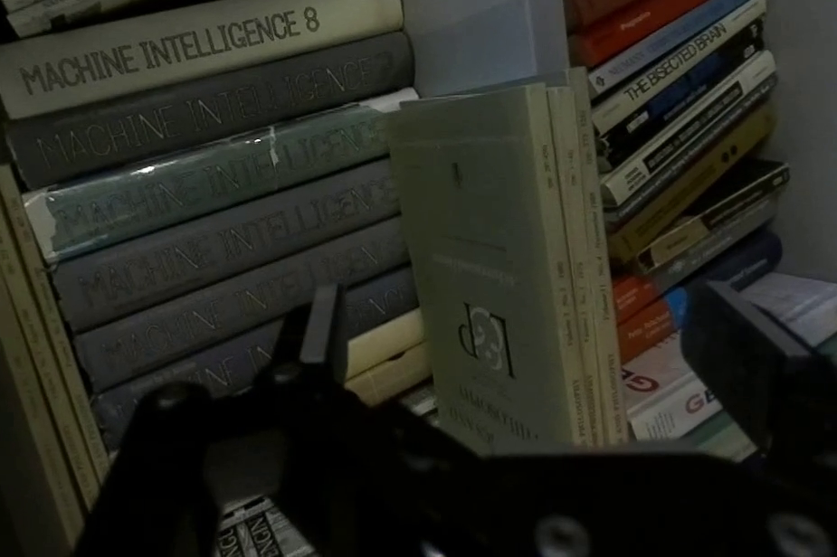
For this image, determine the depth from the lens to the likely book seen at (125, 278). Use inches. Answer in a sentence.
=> The camera is separated from the likely book seen at (125, 278) by 14.7 inches.
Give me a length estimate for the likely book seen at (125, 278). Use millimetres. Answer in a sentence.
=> The longest visible dimension of the likely book seen at (125, 278) is 219 millimetres.
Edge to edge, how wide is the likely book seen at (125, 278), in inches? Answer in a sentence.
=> The likely book seen at (125, 278) is approximately 1.6 inches in width.
